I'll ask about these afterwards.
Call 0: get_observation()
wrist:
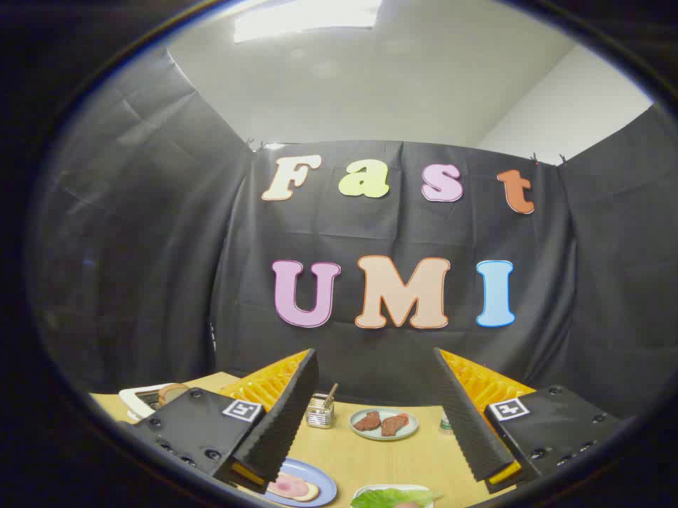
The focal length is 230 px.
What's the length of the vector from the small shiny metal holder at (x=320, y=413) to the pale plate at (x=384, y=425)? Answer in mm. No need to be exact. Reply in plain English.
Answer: The vector from the small shiny metal holder at (x=320, y=413) to the pale plate at (x=384, y=425) has a length of 192 mm.
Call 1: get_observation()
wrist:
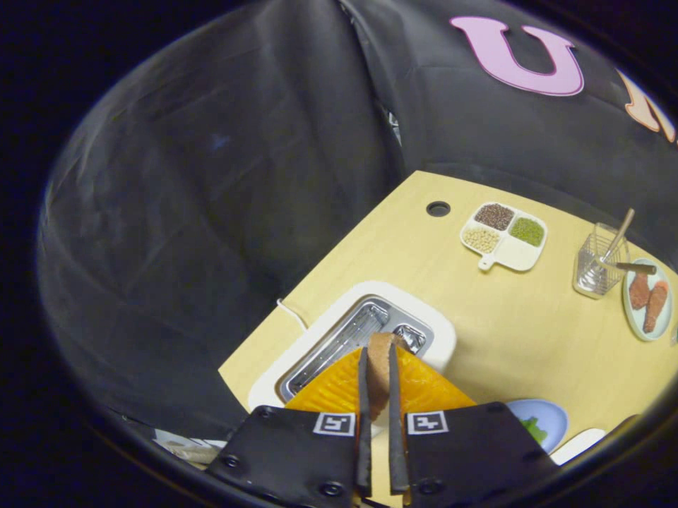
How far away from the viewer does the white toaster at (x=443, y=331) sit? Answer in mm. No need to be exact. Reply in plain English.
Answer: The white toaster at (x=443, y=331) has a depth from the camera of 154 mm.
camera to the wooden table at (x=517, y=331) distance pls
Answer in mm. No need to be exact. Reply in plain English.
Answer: The wooden table at (x=517, y=331) is at a depth of 247 mm.
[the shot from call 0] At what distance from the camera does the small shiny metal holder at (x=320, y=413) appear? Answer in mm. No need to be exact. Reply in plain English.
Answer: The camera is separated from the small shiny metal holder at (x=320, y=413) by 506 mm.
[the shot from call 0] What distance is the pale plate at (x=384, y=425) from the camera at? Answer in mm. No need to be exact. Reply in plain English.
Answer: The distance from the camera to the pale plate at (x=384, y=425) is 485 mm.
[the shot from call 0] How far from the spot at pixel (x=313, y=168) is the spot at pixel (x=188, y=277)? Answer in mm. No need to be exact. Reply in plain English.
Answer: distance from the spot at pixel (x=188, y=277) to the spot at pixel (x=313, y=168) is roughly 877 mm
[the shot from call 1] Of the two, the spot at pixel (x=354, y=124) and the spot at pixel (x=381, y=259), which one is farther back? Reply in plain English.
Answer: As for the spot at pixel (x=354, y=124) and the spot at pixel (x=381, y=259), the farther away is the spot at pixel (x=354, y=124).
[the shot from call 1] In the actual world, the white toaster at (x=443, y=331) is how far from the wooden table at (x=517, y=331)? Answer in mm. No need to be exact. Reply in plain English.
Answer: The vector from the white toaster at (x=443, y=331) to the wooden table at (x=517, y=331) has a length of 211 mm.
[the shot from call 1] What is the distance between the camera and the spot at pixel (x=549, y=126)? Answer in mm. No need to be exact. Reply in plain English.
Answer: The distance from the camera to the spot at pixel (x=549, y=126) is 274 mm.
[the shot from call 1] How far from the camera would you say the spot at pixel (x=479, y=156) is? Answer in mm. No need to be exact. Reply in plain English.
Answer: The spot at pixel (x=479, y=156) has a depth from the camera of 514 mm.
